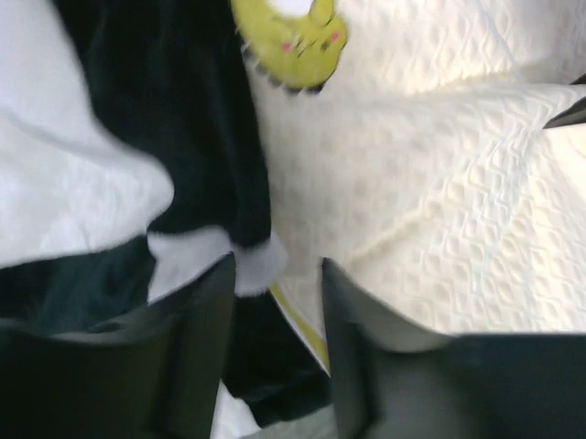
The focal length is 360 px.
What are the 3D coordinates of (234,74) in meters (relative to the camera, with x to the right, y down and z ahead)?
(-0.024, -0.063, 0.153)

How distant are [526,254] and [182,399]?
23.5 cm

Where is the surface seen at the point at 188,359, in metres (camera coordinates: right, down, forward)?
(-0.023, 0.031, 0.079)

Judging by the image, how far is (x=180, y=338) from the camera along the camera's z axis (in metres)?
0.074

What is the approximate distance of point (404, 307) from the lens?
7.75 inches

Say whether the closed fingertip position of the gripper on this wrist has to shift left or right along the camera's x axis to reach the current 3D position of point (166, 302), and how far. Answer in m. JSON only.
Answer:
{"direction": "left", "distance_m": 0.027}

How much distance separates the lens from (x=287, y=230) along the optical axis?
17.8 centimetres

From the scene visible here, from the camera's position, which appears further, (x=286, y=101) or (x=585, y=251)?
(x=585, y=251)

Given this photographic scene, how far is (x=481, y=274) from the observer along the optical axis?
216 mm

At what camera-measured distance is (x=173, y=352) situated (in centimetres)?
7.0

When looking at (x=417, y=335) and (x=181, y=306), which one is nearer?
(x=417, y=335)

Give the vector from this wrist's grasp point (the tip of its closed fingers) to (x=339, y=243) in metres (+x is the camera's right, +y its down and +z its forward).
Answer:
(0.030, -0.007, 0.032)

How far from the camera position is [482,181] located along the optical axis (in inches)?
8.02

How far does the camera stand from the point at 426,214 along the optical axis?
0.194m

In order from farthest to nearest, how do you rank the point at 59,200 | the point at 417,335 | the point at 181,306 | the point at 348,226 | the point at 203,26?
1. the point at 59,200
2. the point at 348,226
3. the point at 203,26
4. the point at 181,306
5. the point at 417,335

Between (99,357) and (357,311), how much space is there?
0.060 meters

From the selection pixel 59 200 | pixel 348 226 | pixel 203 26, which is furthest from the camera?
pixel 59 200

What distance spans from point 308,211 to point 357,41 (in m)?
0.082

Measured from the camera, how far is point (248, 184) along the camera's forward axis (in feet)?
0.533

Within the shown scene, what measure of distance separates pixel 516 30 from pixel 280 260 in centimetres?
18.2

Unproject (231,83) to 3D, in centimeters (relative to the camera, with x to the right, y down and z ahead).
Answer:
(-2.6, -5.9, 15.4)

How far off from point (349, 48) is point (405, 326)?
0.134 metres

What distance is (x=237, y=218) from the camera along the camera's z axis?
166 millimetres

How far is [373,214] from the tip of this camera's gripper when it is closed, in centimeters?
6.0

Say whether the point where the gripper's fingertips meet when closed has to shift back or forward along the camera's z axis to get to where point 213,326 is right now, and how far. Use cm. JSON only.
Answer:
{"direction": "back", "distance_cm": 4.7}

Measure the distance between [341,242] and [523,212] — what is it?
0.445ft

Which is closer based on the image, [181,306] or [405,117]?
[181,306]
